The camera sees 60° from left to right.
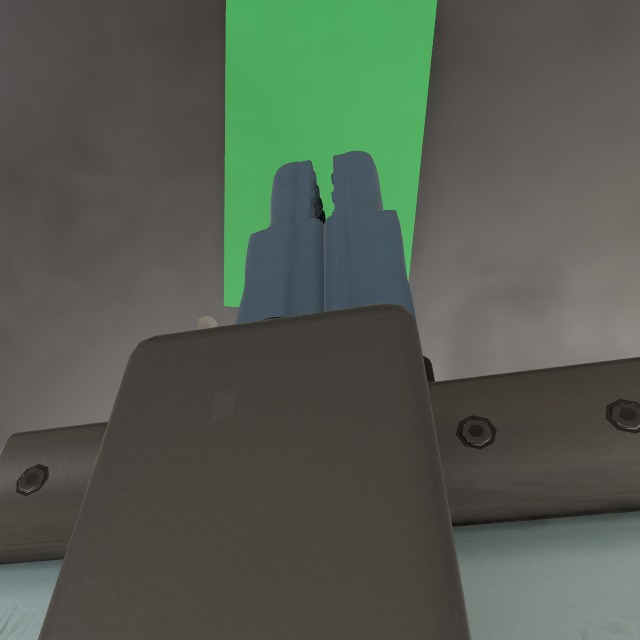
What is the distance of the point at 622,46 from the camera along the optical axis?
9.65 inches

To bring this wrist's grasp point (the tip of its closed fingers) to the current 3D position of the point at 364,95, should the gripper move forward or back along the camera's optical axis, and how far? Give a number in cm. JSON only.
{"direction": "forward", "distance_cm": 6.0}

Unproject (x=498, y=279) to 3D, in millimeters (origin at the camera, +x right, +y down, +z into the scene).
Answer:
(91, -21, 279)

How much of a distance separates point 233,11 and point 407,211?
0.337ft

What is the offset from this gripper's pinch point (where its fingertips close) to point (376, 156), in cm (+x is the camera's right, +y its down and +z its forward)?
(1.9, -3.2, 6.6)

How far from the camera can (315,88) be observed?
0.216 meters

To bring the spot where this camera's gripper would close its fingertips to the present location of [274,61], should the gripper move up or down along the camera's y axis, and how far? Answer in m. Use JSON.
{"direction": "up", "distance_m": 0.068}

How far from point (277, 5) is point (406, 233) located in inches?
3.96

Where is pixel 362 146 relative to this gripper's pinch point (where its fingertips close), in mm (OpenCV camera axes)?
(14, -36, 66)

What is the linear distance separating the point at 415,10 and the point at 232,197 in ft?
0.329

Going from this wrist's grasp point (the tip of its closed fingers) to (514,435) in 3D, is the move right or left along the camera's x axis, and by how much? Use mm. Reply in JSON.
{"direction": "right", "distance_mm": 20}

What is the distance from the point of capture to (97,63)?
0.270 meters

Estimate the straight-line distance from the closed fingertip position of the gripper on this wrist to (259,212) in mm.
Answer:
83

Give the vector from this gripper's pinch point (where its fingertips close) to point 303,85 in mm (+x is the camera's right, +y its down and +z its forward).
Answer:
(-10, -59, 62)

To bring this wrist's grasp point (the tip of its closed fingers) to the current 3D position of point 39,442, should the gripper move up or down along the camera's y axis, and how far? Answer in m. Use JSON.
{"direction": "down", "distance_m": 0.052}

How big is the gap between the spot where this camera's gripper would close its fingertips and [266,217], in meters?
0.082

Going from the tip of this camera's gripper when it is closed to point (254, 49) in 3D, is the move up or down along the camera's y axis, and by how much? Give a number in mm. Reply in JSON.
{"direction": "up", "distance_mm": 72}

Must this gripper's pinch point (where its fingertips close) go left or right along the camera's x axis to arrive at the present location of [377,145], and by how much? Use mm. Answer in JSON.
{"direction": "right", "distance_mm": 20}

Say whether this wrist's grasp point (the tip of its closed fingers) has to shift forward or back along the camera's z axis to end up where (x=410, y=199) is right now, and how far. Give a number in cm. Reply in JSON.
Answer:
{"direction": "forward", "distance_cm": 6.9}

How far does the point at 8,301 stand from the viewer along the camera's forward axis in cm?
31.0
